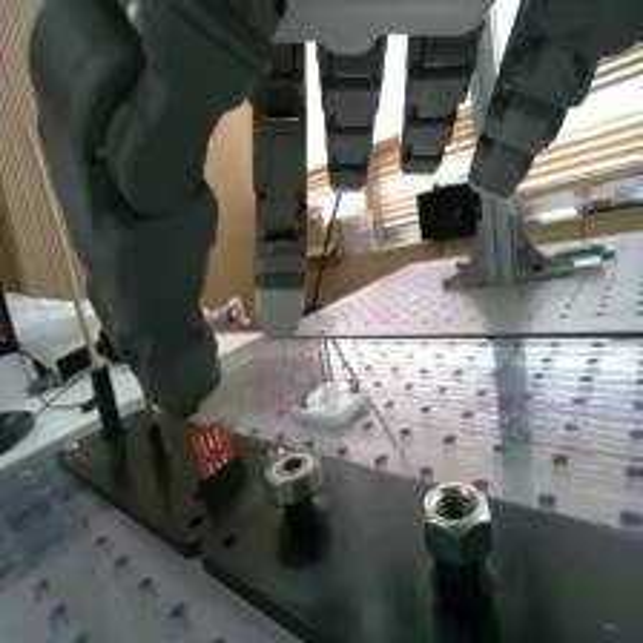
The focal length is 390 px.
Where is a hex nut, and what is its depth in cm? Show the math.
Pixel: (460, 538)
Edge pixels: (426, 525), (489, 525)
Size in pixels = 489 - 426 = 63 px
Actual size: about 1.7 cm
Depth = focal length * actual size / size in pixels = 390 * 1.7 / 63 = 10.5 cm
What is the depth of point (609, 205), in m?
1.889
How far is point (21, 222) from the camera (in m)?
2.011
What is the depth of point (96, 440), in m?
0.293
